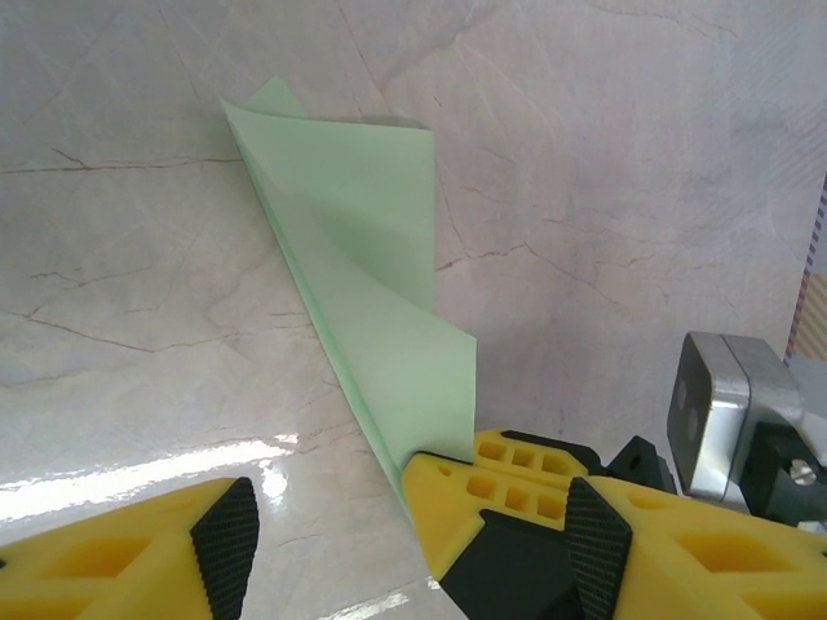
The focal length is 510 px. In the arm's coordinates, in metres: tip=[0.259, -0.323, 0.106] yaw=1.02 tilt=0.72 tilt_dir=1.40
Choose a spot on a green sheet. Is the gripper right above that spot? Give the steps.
Green sheet: at (345, 187)
Going straight down, the gripper lands at: (232, 380)
Error right in the image ≈ 0.042 m
Error up in the image ≈ 0.058 m
Image right, in the arm's axes = (cos(yaw), sin(yaw)) = (cos(1.02), sin(1.02)) = (0.523, 0.852)
Image up, in the arm's axes = (-sin(yaw), cos(yaw)) = (-0.852, 0.523)
Move = error right * image right + error up * image up = 0.042 * (0.523, 0.852) + 0.058 * (-0.852, 0.523) = (-0.027, 0.066) m
New position = tip + move = (0.259, -0.323) + (-0.027, 0.066) = (0.232, -0.257) m
Length of the move = sqrt((-0.027)^2 + 0.066^2) = 0.071 m
Lined up (within 0.02 m)? 0.071 >= 0.02, so no
